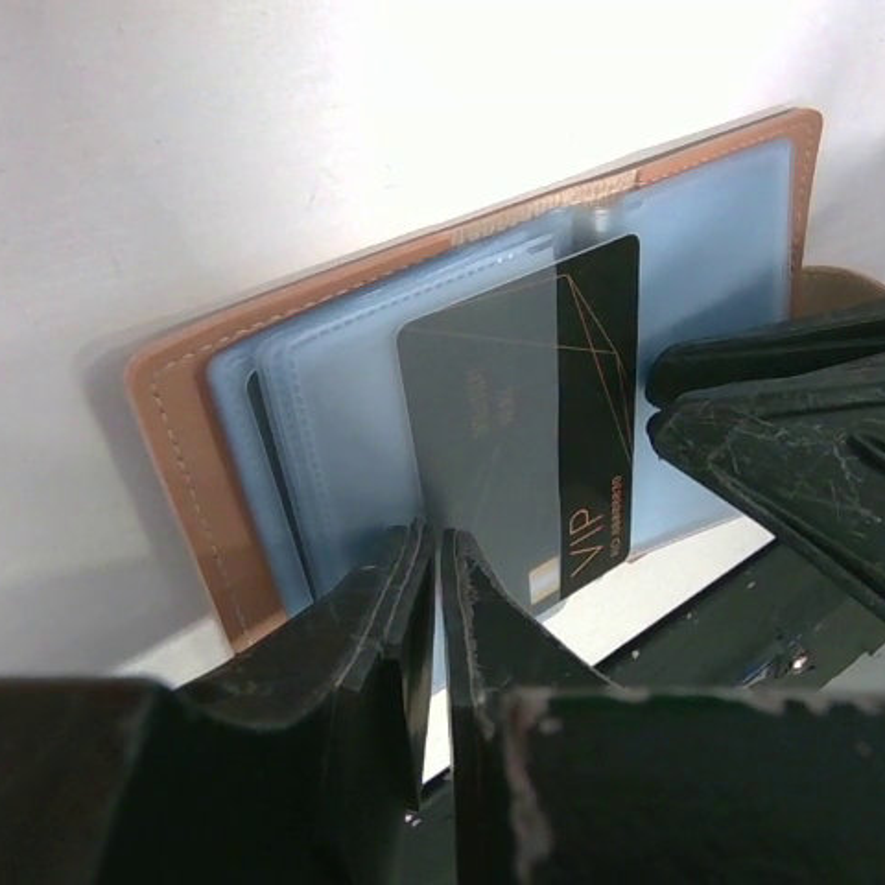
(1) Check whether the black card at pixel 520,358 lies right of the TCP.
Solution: Yes.
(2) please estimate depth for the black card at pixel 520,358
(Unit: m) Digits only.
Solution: 0.150
